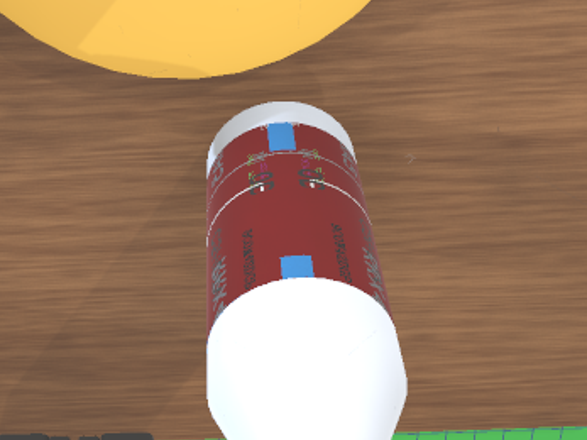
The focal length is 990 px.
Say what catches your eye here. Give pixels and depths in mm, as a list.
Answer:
- bottle (300, 334): 259 mm

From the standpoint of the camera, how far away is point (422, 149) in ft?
1.216

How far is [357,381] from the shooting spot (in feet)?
0.842

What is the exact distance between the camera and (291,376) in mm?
254

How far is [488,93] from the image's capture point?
359 mm

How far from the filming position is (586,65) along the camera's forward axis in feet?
1.164

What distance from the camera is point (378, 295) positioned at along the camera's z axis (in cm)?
28.5

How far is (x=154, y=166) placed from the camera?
0.366 meters
